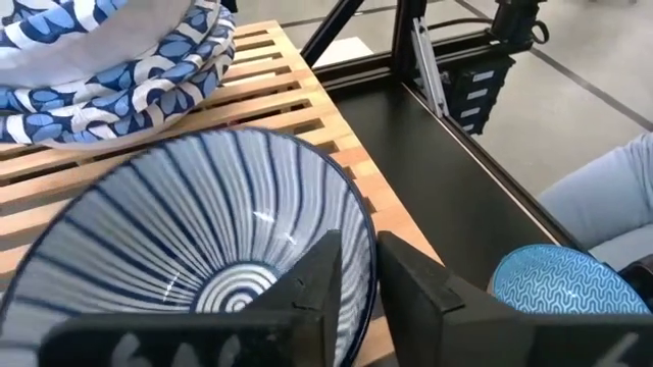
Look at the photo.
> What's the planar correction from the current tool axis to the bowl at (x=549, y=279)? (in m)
right by 0.187, down by 0.124
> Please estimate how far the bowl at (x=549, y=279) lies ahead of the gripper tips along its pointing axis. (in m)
0.152
